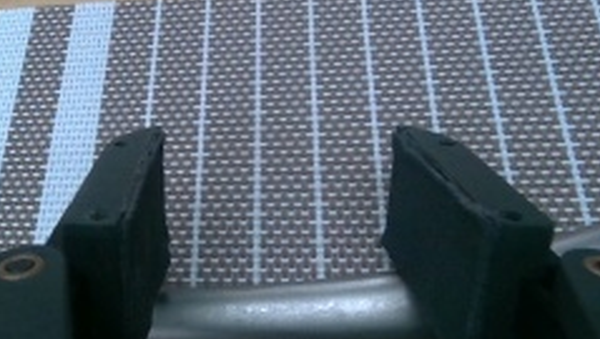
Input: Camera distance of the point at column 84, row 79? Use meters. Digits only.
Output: 0.128
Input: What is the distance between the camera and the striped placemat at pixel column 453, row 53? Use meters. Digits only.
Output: 0.127
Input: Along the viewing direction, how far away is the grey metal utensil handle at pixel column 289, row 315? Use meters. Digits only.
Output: 0.103
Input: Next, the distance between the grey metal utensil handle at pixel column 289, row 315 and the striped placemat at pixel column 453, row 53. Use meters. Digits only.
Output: 0.069
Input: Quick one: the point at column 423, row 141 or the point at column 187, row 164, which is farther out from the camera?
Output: point at column 187, row 164
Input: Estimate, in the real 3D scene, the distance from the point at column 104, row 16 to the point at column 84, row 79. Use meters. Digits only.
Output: 0.019
